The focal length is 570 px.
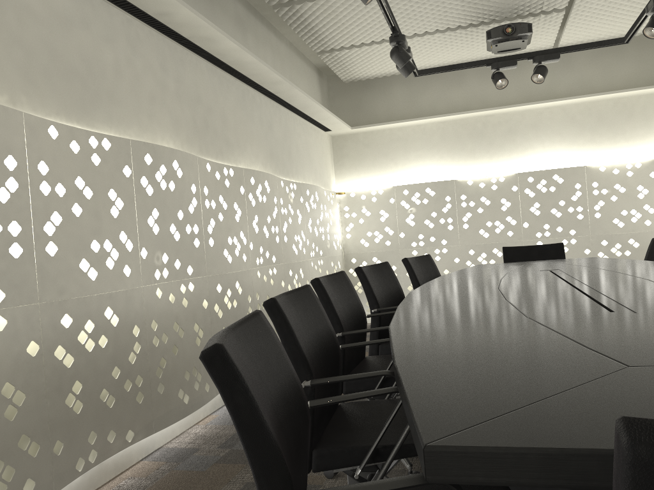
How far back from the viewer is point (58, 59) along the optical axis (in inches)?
86.0

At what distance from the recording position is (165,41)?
295cm

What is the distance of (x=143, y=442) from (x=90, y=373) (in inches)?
21.8

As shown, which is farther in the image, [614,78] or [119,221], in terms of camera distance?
[614,78]

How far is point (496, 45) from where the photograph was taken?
4.24 meters

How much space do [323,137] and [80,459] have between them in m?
4.19

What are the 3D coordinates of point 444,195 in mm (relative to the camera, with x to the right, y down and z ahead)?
(1162, -491, 5618)

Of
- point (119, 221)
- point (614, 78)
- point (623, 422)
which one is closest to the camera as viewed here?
point (623, 422)

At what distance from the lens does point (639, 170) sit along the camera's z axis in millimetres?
5154

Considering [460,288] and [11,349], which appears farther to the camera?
[460,288]

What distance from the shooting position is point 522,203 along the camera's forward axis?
17.8 ft

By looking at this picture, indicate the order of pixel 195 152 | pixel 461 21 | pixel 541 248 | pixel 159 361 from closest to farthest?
pixel 159 361
pixel 195 152
pixel 541 248
pixel 461 21

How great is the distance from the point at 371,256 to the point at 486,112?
1.80 m

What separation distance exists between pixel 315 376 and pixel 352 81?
4665 millimetres

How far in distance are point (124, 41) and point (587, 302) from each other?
2.24 m

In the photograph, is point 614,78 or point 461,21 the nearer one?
point 461,21

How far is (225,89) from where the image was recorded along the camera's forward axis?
3614 millimetres

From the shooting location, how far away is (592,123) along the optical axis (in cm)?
537

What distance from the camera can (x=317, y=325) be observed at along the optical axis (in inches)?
67.8

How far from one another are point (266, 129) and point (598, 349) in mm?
3526

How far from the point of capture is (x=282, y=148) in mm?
4557

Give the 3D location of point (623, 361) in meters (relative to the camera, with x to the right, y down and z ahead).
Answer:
(0.47, 0.19, 0.90)

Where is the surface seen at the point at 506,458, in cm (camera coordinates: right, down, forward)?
(19, 22, 59)
